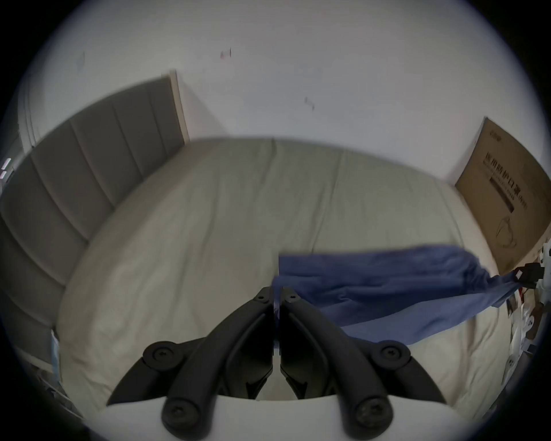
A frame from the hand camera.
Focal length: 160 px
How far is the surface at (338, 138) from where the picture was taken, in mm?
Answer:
591
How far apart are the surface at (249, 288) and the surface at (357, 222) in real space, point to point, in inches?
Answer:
9.9
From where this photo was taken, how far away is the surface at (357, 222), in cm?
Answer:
31.8
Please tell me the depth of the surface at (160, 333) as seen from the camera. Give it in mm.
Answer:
162
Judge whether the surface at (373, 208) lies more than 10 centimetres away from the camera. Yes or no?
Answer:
yes
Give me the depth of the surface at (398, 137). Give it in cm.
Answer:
50.6
